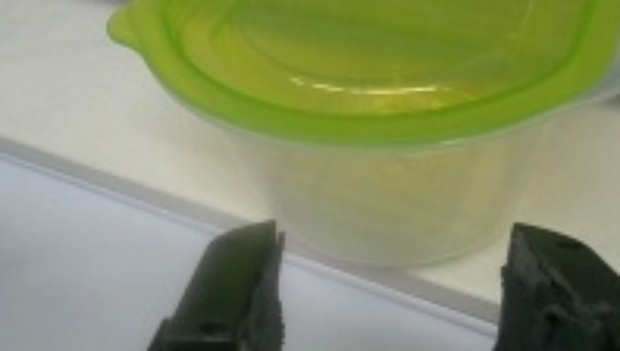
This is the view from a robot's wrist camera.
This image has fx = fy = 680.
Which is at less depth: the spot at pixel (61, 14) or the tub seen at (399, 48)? The closer one is the tub seen at (399, 48).
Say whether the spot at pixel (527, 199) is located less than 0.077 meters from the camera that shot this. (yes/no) No
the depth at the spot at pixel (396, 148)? Close to 12.0 centimeters.
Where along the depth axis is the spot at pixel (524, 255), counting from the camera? Estimated at 9.7 centimeters.
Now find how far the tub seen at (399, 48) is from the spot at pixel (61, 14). It's about 18.0 centimeters.
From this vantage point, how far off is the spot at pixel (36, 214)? I'd estimate 22.7 centimeters.
